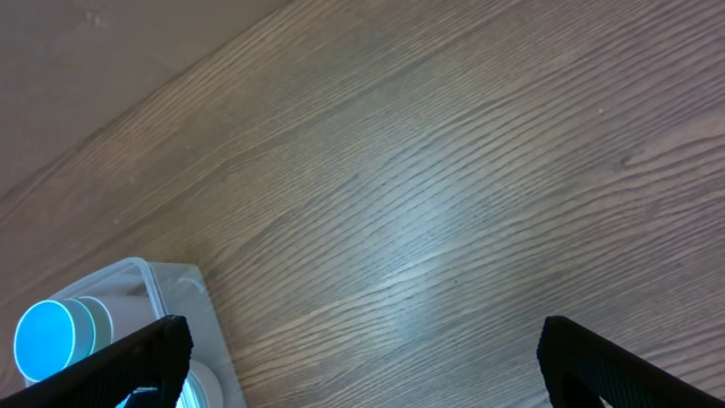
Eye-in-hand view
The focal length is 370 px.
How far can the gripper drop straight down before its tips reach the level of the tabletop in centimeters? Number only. 31.2
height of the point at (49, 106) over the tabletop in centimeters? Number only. 7.7
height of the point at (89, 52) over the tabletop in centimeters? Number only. 10.2
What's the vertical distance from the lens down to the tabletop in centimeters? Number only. 40.7
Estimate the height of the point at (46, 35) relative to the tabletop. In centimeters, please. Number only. 14.3
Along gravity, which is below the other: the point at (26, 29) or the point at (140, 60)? point at (140, 60)
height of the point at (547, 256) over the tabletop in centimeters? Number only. 0.0
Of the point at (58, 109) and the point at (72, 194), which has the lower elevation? point at (72, 194)
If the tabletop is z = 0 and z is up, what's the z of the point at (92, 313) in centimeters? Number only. 10.4
